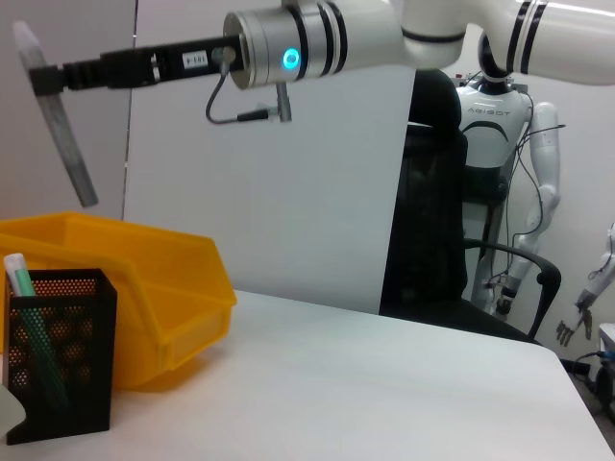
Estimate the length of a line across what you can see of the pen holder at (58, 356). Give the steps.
Actual size ≈ 12.9 cm
Opposite edges: (60, 269), (60, 437)
Size in the image = 437 − 269 = 168 px
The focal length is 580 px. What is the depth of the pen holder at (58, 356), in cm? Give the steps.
Depth = focal length × actual size / size in the image = 580 × 12.9 / 168 = 44.5 cm
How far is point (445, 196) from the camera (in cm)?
199.7
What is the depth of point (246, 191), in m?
0.863
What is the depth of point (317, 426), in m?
0.493
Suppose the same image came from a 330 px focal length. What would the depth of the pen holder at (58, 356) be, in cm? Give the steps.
Depth = focal length × actual size / size in the image = 330 × 12.9 / 168 = 25.3 cm
